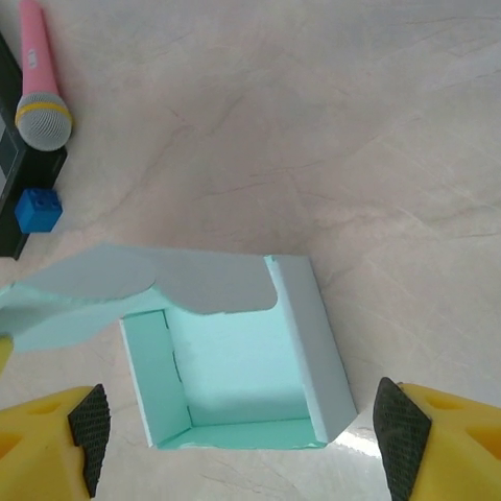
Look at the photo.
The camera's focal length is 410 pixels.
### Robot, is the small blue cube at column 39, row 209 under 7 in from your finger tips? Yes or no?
no

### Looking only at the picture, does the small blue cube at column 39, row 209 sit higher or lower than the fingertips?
higher

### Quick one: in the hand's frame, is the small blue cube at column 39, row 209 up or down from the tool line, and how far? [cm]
down 7.7 cm

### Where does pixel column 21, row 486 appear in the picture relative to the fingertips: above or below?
below

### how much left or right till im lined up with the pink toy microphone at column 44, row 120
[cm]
left 18.7 cm

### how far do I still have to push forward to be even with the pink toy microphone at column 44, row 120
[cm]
34.0 cm

